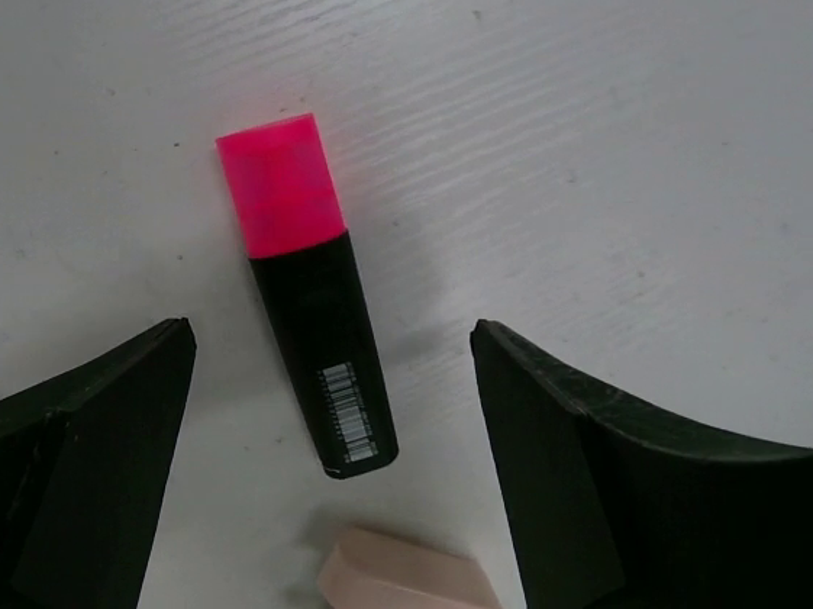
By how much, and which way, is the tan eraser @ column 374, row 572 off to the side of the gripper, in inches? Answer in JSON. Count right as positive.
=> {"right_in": 0.5}
